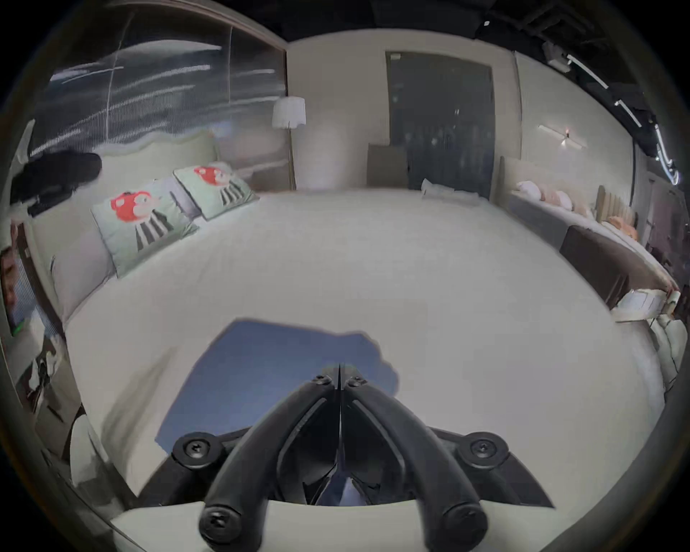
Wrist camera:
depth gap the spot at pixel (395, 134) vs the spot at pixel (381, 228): 1.592 m.
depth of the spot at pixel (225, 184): 0.960 m.
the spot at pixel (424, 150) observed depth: 2.198 m.
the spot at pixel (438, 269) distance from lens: 0.377 m.
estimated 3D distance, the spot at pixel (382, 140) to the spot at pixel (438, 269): 2.579 m.
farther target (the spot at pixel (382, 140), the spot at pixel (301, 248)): The spot at pixel (382, 140).
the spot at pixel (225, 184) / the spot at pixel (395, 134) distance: 2.218 m.
